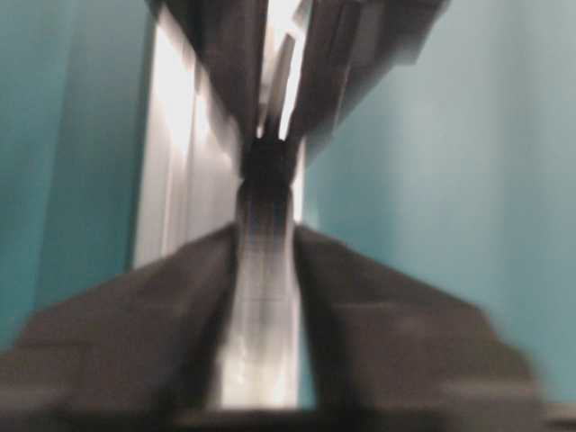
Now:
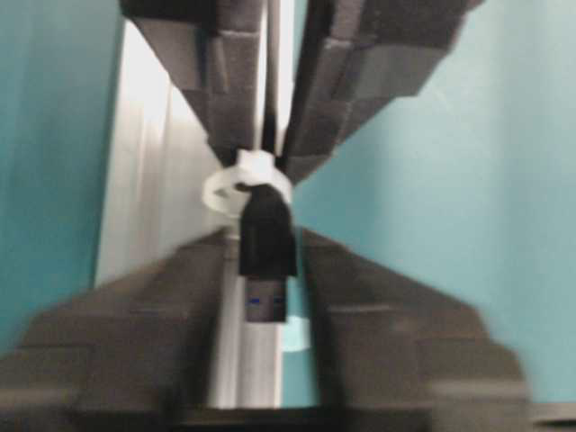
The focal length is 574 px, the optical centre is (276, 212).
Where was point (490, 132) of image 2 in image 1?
[502, 259]
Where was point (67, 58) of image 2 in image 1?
[82, 185]
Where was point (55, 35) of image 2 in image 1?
[70, 161]
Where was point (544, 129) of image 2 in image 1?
[556, 254]
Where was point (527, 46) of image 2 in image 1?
[540, 166]
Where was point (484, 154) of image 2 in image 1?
[495, 282]
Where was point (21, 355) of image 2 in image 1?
on the gripper
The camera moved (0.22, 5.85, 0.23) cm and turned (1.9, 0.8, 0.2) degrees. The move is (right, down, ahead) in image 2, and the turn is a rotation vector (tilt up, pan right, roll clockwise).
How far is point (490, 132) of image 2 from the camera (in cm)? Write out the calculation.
Same point in image 1: (502, 259)
Lens distortion: small
Without the rotation = (502, 259) rotated by (-1.9, -0.8, -0.2) degrees = (494, 277)
Disparity in y = 277 - 132 = 145 px
Pixels from centre = 277 - 212 = 65 px
Depth = (focal length · move down - pixels from centre · move ahead) / disparity = (574 · 5.85 - 65 · 0.23) / 145 = (3357.9 - 14.95) / 145 = 3342.95 / 145 = 23.1 cm
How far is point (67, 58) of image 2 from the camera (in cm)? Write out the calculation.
Same point in image 1: (82, 185)
Lens distortion: small
Without the rotation = (82, 185) rotated by (-1.9, -0.8, -0.2) degrees = (73, 205)
Disparity in y = 205 - 58 = 147 px
Pixels from centre = 205 - 212 = -7 px
Depth = (focal length · move down - pixels from centre · move ahead) / disparity = (574 · 5.85 - (-7) · 0.23) / 147 = (3357.9 - (-1.61)) / 147 = 3359.51 / 147 = 22.9 cm
